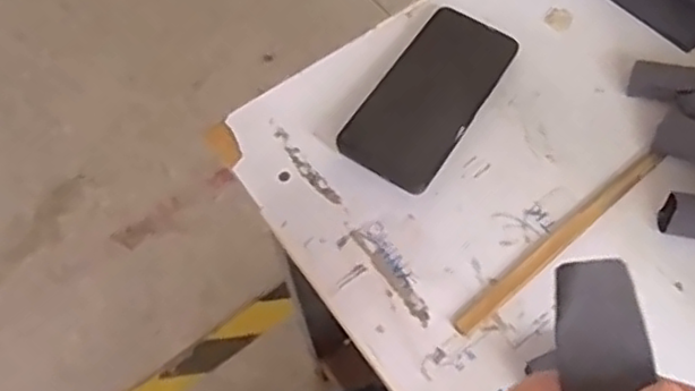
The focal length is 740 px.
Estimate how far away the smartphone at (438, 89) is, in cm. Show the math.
Edge pixels: (479, 21), (373, 173)
True size parallel to the image plane ≈ 14.5 cm
Apparent size = sqrt((479 - 373)^2 + (173 - 21)^2) = 185 px
Distance = focal length * true size / apparent size = 740 * 14.5 / 185 = 58.0 cm
